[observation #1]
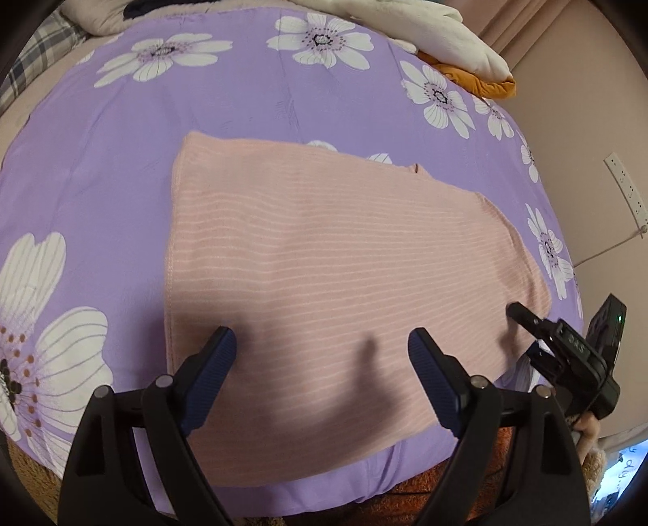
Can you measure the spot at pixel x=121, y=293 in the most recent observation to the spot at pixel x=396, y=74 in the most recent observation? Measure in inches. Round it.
Around 23 inches, point to point.
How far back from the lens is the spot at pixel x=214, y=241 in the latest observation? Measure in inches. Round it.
That's 5 inches.
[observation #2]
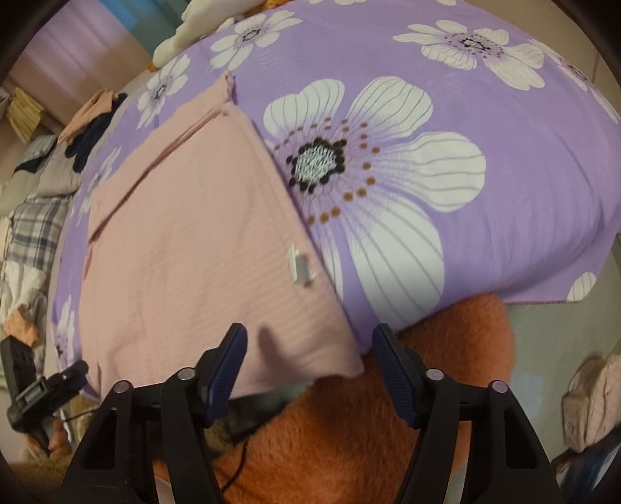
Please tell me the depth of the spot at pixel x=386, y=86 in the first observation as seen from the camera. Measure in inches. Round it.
I'd estimate 15 inches.
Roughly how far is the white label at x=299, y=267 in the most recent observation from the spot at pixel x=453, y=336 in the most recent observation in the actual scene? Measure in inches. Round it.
I'd say 4 inches.
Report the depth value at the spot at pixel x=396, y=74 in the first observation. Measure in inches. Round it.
Maybe 16 inches.
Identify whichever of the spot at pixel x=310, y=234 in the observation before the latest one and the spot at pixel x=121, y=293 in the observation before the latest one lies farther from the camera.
The spot at pixel x=310, y=234 in the observation before the latest one is further.
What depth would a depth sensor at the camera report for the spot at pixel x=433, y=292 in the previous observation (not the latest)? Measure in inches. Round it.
It's roughly 8 inches from the lens.
